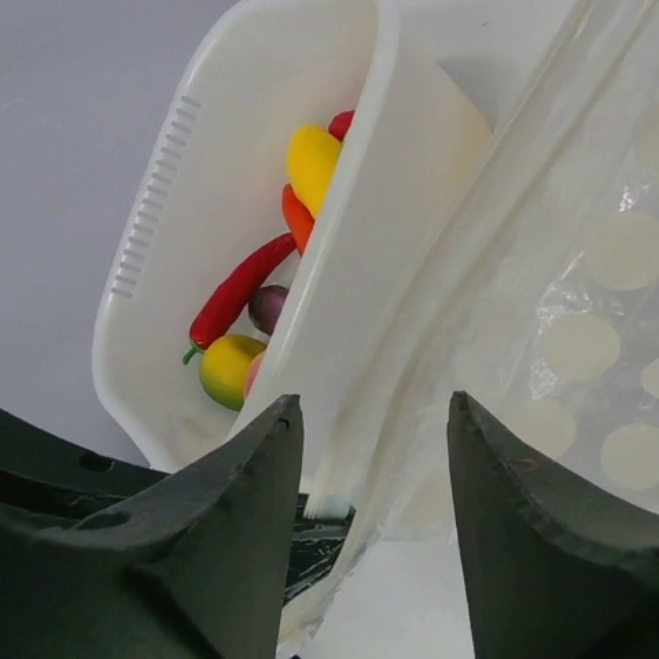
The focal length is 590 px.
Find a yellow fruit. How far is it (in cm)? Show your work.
Pixel: (223, 371)
Edges: (215, 399), (240, 336)
Apparent size = √((240 - 215)² + (399 - 336)²) = 68 px
Physical size ≈ 5.9 cm
Depth = focal length · physical size / apparent size = 590 · 5.9 / 68 = 51.2 cm
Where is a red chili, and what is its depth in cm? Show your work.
Pixel: (247, 278)
Edges: (191, 347), (284, 234)
Apparent size = √((284 - 191)² + (347 - 234)²) = 146 px
Physical size ≈ 13.3 cm
Depth = focal length · physical size / apparent size = 590 · 13.3 / 146 = 53.7 cm
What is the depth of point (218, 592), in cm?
7.8
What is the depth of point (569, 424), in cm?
34.1
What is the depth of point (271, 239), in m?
0.569
